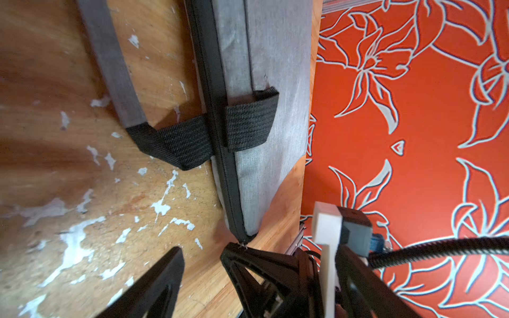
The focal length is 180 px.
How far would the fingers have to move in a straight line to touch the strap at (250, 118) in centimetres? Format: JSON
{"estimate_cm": 9.8}

